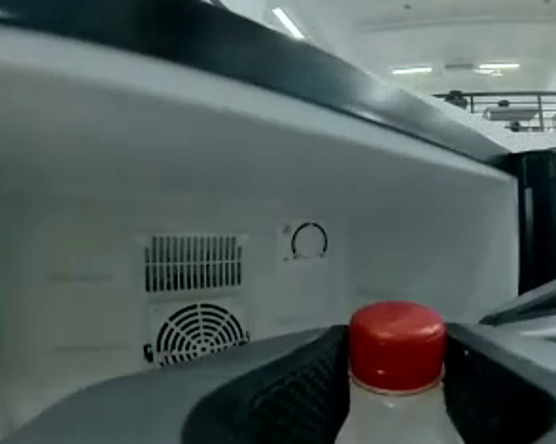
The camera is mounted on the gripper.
In camera coordinates, the spot at pixel (199, 318) has a depth of 11.2 inches.
The distance from the camera to the spot at pixel (503, 48) is 186.0 inches.
The estimated depth of the spot at pixel (492, 210) from the camera is 7.6 inches.
Seen from the camera, the spot at pixel (473, 288) lies at a depth of 8.2 inches.
Between the spot at pixel (328, 310) and the spot at pixel (507, 254), the one that comes first in depth is the spot at pixel (507, 254).
Going straight from the spot at pixel (199, 318) to the spot at pixel (507, 254) covers 11.2 inches.
From where the picture was taken, the spot at pixel (409, 57) is about 250.1 inches away.
